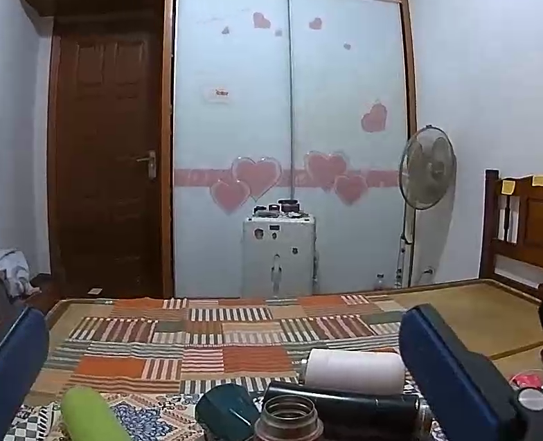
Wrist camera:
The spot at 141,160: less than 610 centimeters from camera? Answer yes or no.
yes
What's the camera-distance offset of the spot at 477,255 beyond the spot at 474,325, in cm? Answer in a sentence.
Along the optical axis, the spot at 477,255 is offset behind the spot at 474,325 by 70 centimeters.
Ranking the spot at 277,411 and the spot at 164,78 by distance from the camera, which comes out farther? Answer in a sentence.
In this photo, of the spot at 277,411 and the spot at 164,78, the more distant one is the spot at 164,78.
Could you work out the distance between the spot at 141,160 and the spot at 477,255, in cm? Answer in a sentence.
distance from the spot at 141,160 to the spot at 477,255 is roughly 228 centimeters
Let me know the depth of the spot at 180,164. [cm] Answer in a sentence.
From where the picture was taken, the spot at 180,164 is about 243 centimeters away.
